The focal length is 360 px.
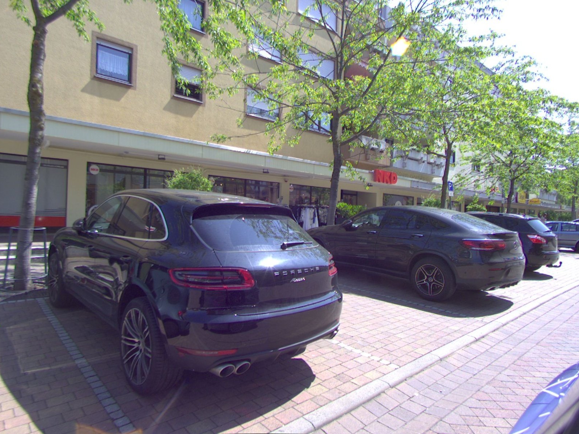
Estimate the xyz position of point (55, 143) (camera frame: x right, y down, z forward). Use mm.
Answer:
(-6884, -2089, 10091)

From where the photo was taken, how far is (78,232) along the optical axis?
4222mm

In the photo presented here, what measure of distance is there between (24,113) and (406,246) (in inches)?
365

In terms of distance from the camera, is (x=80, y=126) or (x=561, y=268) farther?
(x=561, y=268)

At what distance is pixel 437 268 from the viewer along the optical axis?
21.3 feet

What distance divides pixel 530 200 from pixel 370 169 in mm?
23195

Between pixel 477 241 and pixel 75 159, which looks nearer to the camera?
pixel 477 241

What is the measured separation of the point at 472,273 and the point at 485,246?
1.53ft

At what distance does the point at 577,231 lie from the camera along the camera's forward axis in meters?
18.0

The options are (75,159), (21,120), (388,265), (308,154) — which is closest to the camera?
(388,265)

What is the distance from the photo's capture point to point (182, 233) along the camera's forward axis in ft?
9.37

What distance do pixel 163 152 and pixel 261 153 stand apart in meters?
3.81

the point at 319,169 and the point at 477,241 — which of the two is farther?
the point at 319,169

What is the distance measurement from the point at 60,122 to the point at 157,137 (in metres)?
2.61

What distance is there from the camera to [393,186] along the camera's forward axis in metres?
21.8

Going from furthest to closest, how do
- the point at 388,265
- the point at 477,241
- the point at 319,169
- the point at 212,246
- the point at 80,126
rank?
the point at 319,169 > the point at 80,126 > the point at 388,265 > the point at 477,241 > the point at 212,246

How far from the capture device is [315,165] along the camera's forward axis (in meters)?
15.5

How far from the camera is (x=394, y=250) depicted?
6.94 meters

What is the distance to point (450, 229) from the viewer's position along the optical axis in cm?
632

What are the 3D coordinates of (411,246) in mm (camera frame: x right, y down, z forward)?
(2195, 516, 6683)

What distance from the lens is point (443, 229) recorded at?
6382 millimetres

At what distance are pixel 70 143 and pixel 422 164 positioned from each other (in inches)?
822

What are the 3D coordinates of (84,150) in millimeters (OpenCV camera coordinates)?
(-6607, -2068, 11122)
